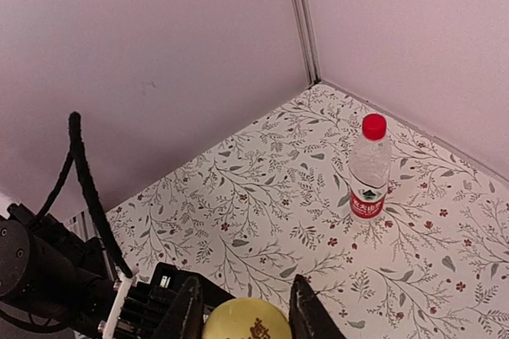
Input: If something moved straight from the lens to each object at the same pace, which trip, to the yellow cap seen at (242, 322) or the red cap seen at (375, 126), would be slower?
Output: the red cap
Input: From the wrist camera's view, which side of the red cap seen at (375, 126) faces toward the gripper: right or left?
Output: left
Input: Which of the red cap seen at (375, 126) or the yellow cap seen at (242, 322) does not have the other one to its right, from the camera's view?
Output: the red cap
